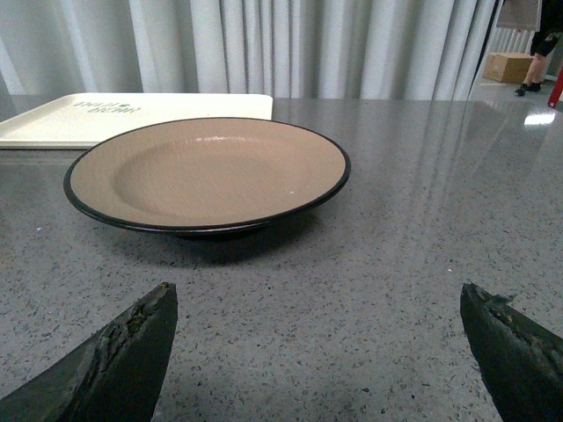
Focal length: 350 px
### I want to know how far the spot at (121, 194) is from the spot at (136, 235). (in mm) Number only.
35

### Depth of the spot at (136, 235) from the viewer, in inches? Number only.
11.0

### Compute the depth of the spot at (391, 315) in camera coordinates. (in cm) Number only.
20.9

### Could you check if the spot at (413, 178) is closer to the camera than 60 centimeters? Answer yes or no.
yes

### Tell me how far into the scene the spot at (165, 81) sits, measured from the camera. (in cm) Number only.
69.2

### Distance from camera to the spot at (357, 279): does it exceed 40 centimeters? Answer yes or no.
no

